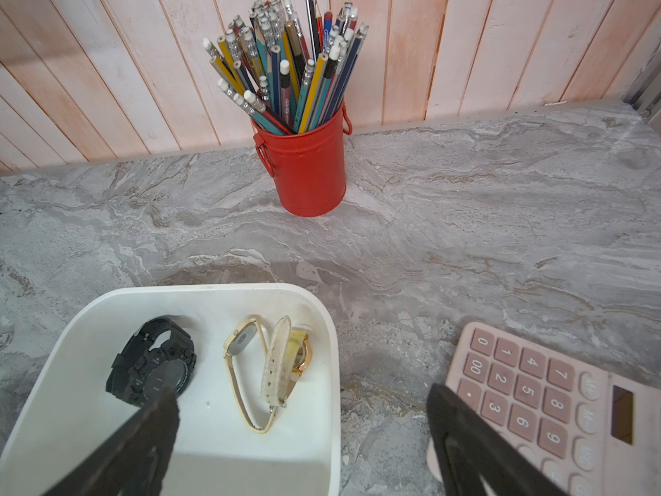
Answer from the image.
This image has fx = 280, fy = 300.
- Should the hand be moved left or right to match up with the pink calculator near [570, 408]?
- Easy: right.
